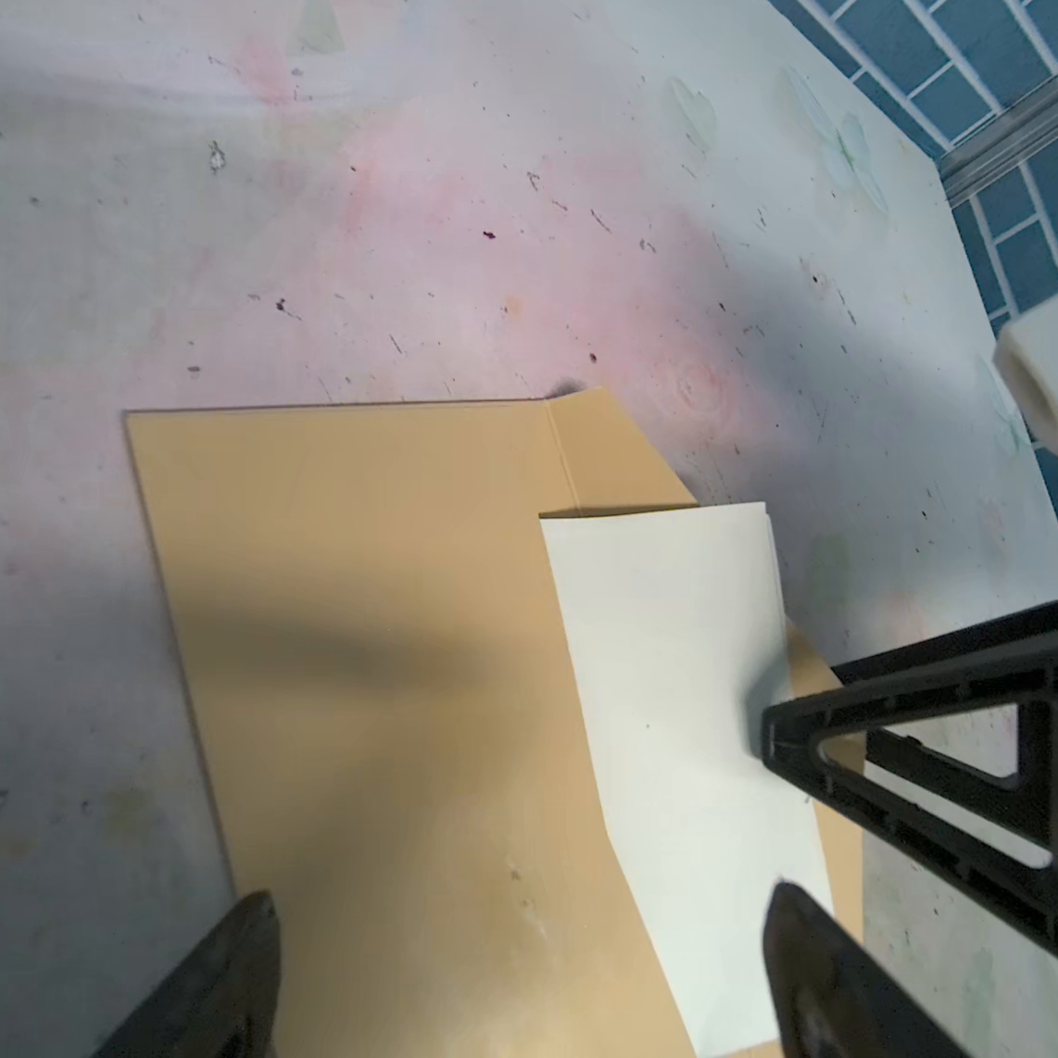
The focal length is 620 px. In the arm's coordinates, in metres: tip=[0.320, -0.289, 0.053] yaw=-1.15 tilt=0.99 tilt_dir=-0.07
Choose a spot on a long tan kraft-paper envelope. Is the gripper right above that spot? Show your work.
Long tan kraft-paper envelope: at (347, 535)
Going straight down, the gripper lands at: (391, 890)
Error right in the image ≈ -0.015 m
Error up in the image ≈ 0.068 m
Image right, in the arm's axes = (cos(yaw), sin(yaw)) = (cos(-1.15), sin(-1.15)) = (0.408, -0.913)
Image up, in the arm's axes = (-sin(yaw), cos(yaw)) = (0.913, 0.408)
Move = error right * image right + error up * image up = -0.015 * (0.408, -0.913) + 0.068 * (0.913, 0.408) = (0.056, 0.041) m
Target = tip + move = (0.320, -0.289) + (0.056, 0.041) = (0.376, -0.248) m
Distance to move = sqrt(0.056^2 + 0.041^2) = 0.069 m
Lined up (within 0.02 m)? 0.069 >= 0.02, so no
